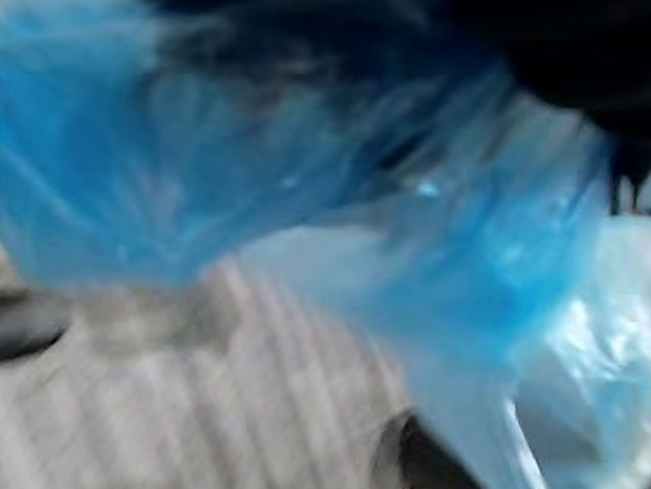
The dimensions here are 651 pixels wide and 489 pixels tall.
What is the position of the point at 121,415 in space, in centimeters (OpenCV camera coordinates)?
(-21.8, 18.6, 57.0)

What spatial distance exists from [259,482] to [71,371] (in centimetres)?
24.7

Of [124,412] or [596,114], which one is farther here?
[124,412]

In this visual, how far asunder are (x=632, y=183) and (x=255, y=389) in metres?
0.591

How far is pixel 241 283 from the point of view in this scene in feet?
2.080

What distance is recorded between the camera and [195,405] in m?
0.600

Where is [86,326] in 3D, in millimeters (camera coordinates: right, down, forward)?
(-247, 87, 565)

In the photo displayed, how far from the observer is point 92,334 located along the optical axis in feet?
1.858

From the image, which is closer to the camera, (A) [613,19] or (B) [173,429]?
(A) [613,19]

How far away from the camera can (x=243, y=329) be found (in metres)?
0.628

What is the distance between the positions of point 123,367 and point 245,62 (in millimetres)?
562

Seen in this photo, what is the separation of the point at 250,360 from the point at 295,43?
588mm

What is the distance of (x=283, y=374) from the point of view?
641mm

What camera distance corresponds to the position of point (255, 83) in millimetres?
79

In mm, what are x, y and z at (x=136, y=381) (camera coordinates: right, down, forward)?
(-204, 151, 579)

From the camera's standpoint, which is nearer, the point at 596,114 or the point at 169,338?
the point at 596,114

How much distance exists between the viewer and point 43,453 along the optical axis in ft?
1.776

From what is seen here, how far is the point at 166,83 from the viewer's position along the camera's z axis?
0.286 feet

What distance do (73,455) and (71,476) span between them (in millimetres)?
21

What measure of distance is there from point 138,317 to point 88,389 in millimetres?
88

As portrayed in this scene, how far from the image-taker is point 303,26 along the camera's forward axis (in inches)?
2.69
